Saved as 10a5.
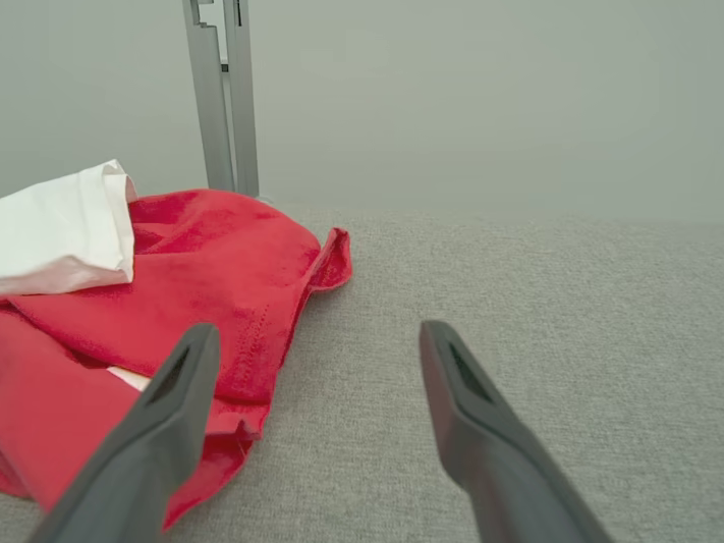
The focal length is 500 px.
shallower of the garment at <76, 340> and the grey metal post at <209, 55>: the garment
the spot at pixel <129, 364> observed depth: 20.7 cm
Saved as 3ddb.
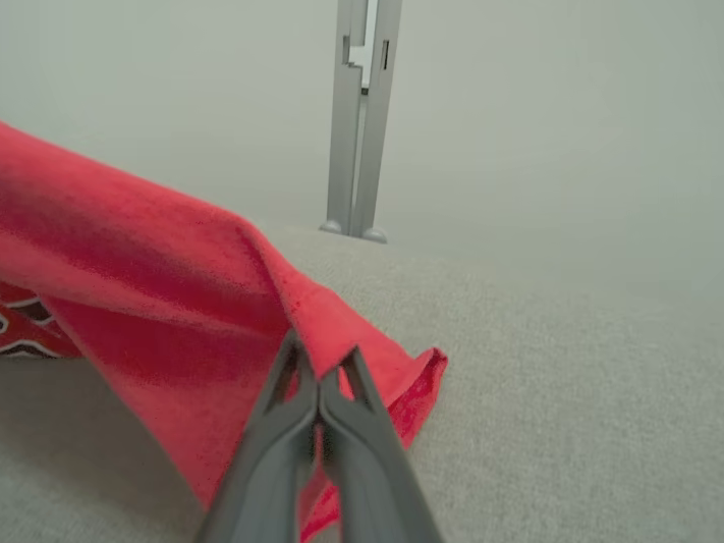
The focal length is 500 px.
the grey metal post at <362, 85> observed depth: 70.0 cm
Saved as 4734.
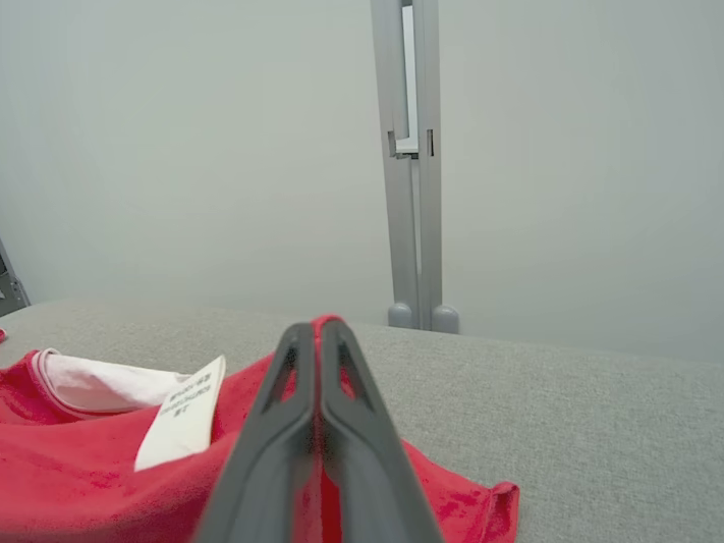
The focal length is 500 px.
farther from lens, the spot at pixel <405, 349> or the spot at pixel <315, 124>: the spot at pixel <315, 124>
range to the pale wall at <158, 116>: 82.6 cm
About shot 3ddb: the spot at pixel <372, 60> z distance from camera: 68.3 cm
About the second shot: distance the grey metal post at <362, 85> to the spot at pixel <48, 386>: 57.3 cm
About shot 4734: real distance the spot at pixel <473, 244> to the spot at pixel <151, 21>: 59.8 cm
